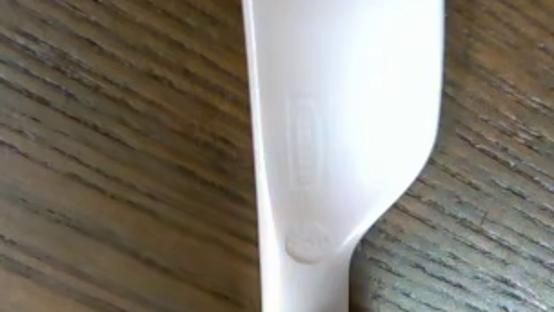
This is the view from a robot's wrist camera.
Tell me the distance from the viewpoint to point x=146, y=113. Tell me briefly. 7.6 cm or so.
camera to point x=411, y=213 distance pls
Tell me briefly. That's 8.0 cm.
Depth estimate for point x=465, y=280, please. Tell me briefly. About 8.4 cm from the camera.
